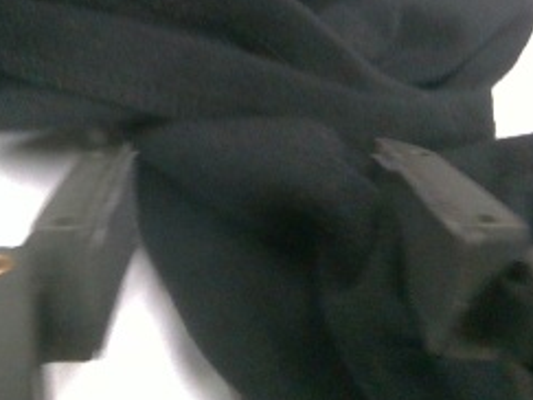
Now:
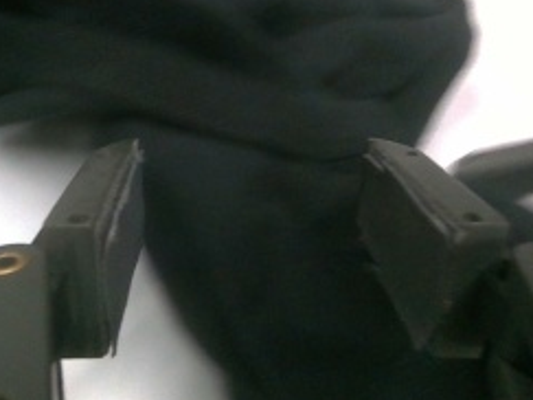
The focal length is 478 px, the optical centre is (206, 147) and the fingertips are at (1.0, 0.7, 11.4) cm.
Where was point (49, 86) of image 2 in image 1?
[33, 79]
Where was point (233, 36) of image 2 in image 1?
[260, 8]
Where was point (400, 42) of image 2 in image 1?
[451, 18]
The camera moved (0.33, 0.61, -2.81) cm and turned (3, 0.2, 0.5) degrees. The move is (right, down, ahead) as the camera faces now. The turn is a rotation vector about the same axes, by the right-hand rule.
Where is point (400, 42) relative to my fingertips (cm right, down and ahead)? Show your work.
Same point in image 1: (451, 18)
Lens distortion: small
Corrected for the turn = (451, 18) rotated by (-3, -0.2, -0.5) degrees = (445, 43)
Disparity in x = 445 - 400 = 45 px
Pixels from centre = 445 - 206 = 239 px
Depth = (focal length · move right - pixels from centre · move ahead) / disparity = (478 · 0.33 - 239 · (-2.81)) / 45 = (157.74 - (-671.59)) / 45 = 829.33 / 45 = 18.4 cm
Right of the camera = (x - centre x) · depth / focal length = (400 - 206) · 18.4 / 478 = 7.5 cm
Down from the camera = (y - centre y) · depth / focal length = (42 - 147) · 18.4 / 478 = -4.0 cm
From the fingertips = (right, down, depth) - fingertips = (7.5, -4.0, 18.4) - (1.0, 0.7, 11.4) = (6.5, -4.7, 7.0) cm
Would the fingertips close on that exact spot? no
